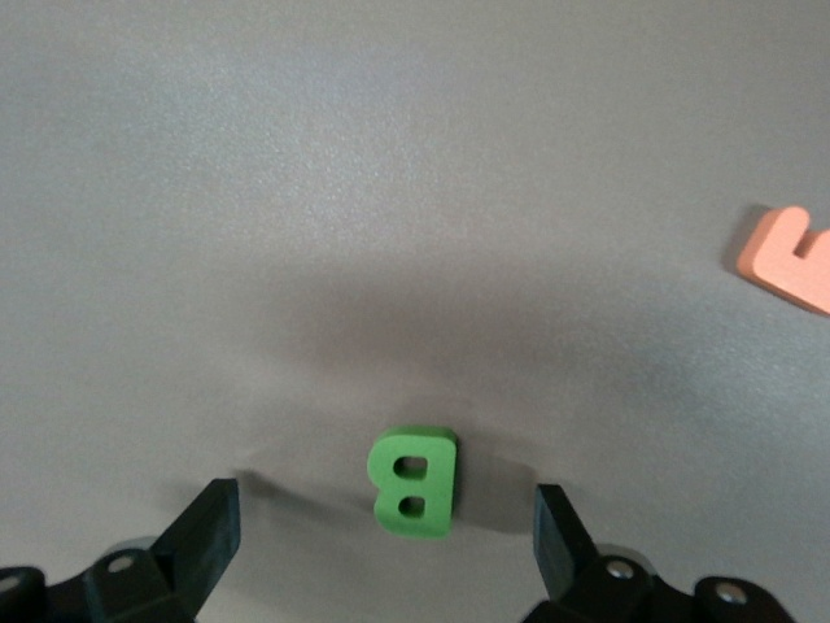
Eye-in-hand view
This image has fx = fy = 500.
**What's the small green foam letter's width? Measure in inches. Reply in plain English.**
0.9 inches

